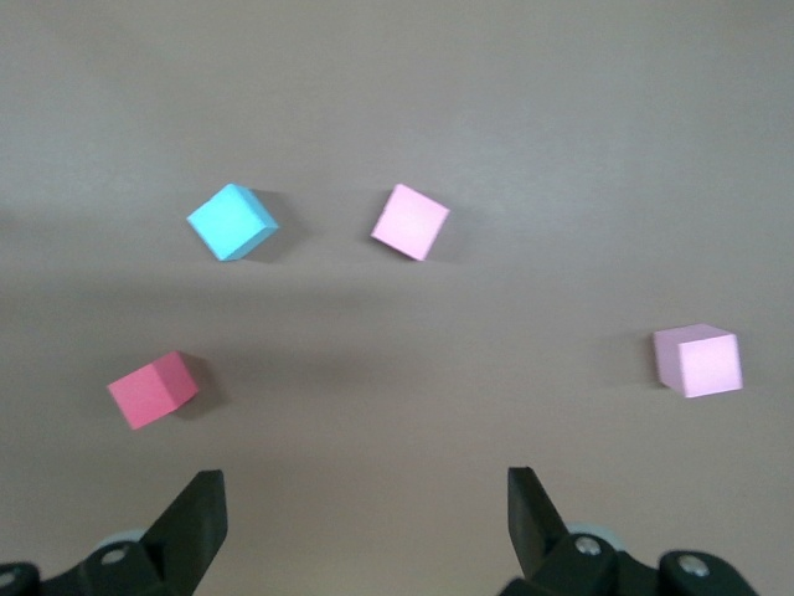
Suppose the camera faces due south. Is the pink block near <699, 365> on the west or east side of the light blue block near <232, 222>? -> west
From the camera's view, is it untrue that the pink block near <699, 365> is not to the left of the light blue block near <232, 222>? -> no
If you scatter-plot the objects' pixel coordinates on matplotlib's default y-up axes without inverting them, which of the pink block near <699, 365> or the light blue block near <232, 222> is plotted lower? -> the light blue block
